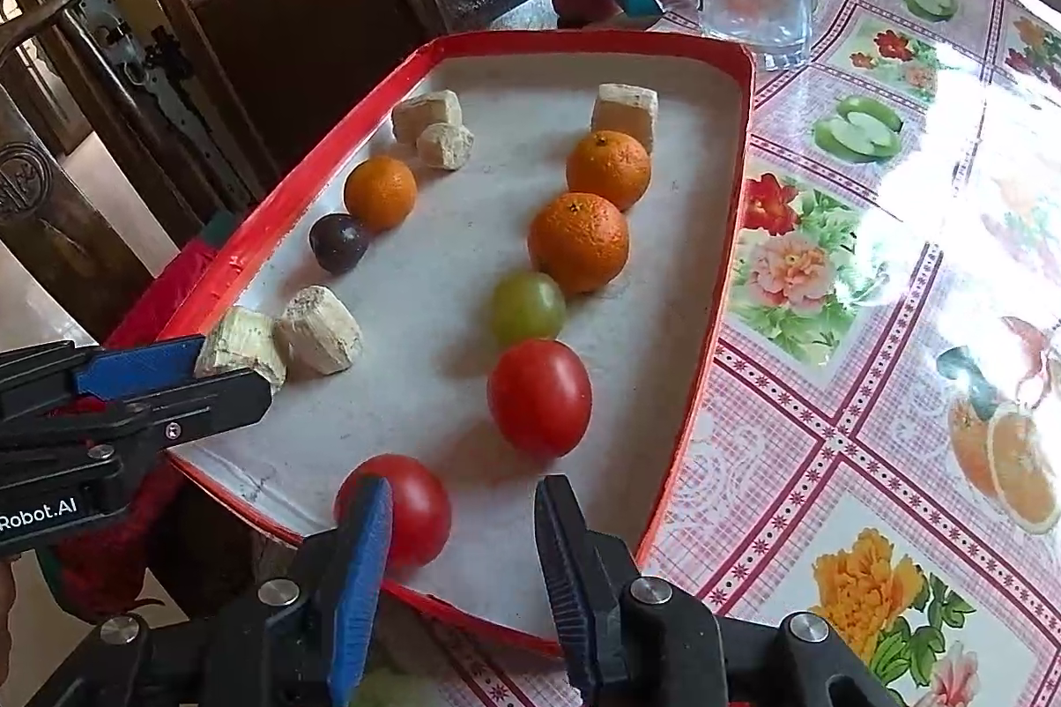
<question>Does the red tomato @ (539, 384) fail to be nearer the lens than the pale cut chunk @ (627, 110)?</question>
<answer>no</answer>
<question>Suppose a sound pulse were emitted from the camera. Which would it hit later, the pale cut chunk @ (627, 110) or the red tomato @ (539, 384)?</question>
<answer>the pale cut chunk</answer>
